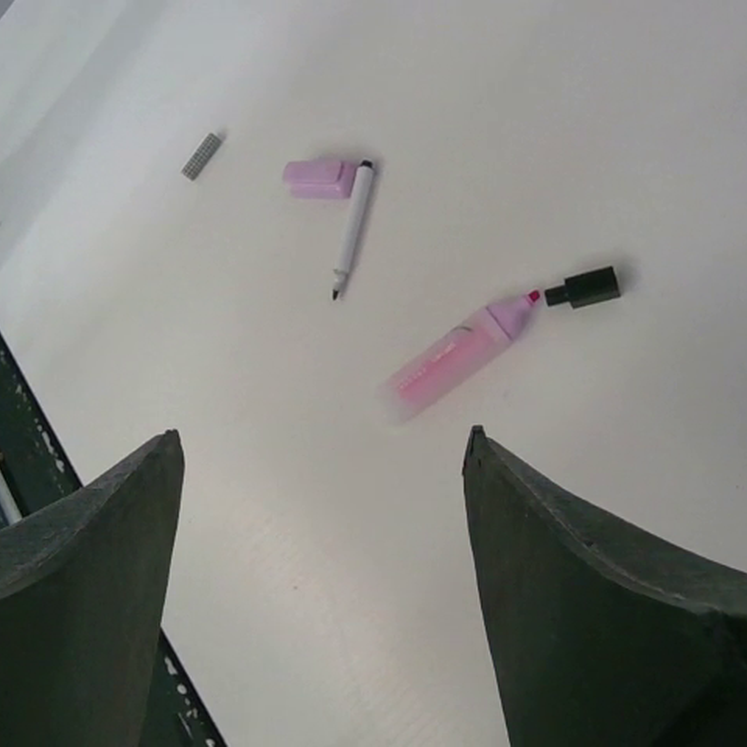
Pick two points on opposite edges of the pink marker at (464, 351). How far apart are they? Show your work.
Real span ~ 12.7 cm
Endpoints: (386, 397), (608, 268)
Apparent span = sqrt((608 - 386)**2 + (397 - 268)**2) = 257 px
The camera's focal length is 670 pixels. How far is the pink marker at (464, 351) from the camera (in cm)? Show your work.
Depth = focal length * real span / apparent span = 670 * 12.7 / 257 = 33.1 cm
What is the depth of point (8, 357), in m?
0.522
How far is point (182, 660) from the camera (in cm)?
37.4
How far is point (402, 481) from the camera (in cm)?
34.5
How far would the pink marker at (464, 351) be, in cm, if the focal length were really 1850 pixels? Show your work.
Depth = focal length * real span / apparent span = 1850 * 12.7 / 257 = 91.4 cm
